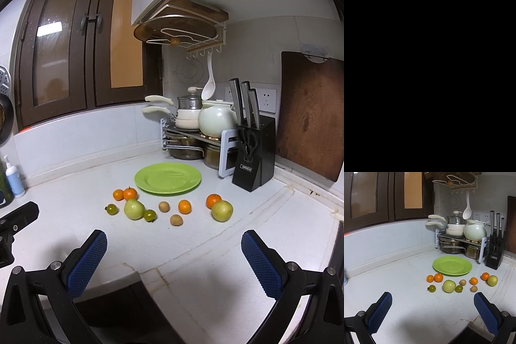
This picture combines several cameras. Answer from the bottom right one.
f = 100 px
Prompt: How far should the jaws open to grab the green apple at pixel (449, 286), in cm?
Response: Around 4.9 cm.

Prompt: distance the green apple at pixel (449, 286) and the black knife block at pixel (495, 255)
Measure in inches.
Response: Around 14.0 in.

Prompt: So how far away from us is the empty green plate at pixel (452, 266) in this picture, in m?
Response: Around 0.551 m.

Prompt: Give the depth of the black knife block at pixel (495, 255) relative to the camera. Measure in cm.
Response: Around 49.1 cm.

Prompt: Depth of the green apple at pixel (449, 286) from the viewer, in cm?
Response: Around 35.4 cm.

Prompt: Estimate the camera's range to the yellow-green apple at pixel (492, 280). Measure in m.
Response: Around 0.369 m.

